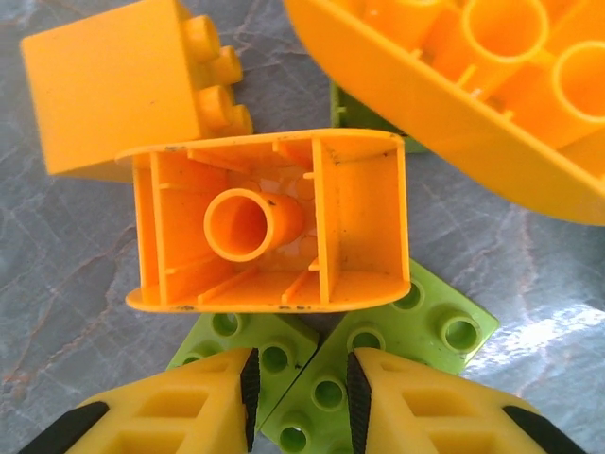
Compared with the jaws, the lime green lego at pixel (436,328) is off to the right.
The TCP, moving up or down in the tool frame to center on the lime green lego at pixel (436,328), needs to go 0.9 centimetres up.
